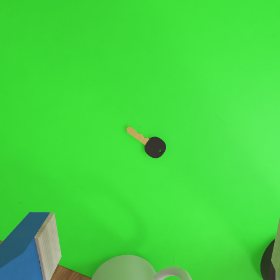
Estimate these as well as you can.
Please report the distance between the lens and the surface at column 110, row 42. [millimeters] No need to be exact.
Answer: Approximately 292 millimetres.
how far apart the key near column 149, row 143 and the surface at column 119, row 153
[millimeters] No need to be exact.
Answer: Approximately 34 millimetres.
Is the key near column 149, row 143 nearer than 800 millimetres to the camera or not?
Answer: Yes.
